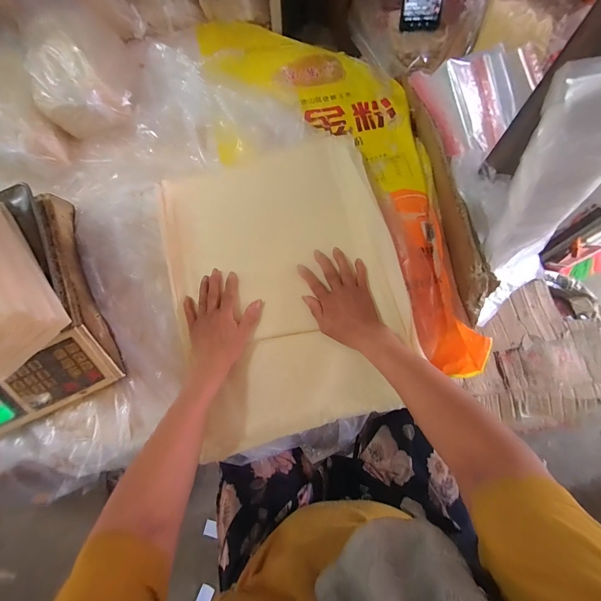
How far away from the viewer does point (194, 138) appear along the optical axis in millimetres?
594

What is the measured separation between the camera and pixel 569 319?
0.871m

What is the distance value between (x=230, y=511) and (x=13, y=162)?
0.695m

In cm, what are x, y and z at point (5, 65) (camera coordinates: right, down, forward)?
(-49.4, -39.3, 51.8)

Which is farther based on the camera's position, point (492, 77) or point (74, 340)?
point (492, 77)

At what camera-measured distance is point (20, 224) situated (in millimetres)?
459

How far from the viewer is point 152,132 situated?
588 millimetres

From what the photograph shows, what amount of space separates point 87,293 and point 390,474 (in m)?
0.545

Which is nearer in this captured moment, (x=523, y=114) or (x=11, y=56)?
(x=523, y=114)

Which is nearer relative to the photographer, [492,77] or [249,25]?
[492,77]

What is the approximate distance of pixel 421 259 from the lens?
53.2 cm

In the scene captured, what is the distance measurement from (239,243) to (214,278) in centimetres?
9.0

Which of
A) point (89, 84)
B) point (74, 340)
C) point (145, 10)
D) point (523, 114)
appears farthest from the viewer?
point (145, 10)

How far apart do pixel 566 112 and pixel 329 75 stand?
537 mm

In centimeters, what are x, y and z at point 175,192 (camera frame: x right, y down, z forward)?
(-22.7, -19.5, 56.1)

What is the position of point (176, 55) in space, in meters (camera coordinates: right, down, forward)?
(-0.245, -0.483, 0.609)

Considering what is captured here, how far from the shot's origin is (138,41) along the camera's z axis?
2.348 feet

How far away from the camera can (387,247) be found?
1.638 ft

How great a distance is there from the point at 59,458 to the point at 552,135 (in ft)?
2.310

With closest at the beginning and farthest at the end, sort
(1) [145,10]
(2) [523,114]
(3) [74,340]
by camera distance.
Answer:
(2) [523,114], (3) [74,340], (1) [145,10]

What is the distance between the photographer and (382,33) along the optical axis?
2.065 feet

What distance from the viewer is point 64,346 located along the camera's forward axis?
0.423 metres

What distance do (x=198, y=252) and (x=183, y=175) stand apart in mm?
162
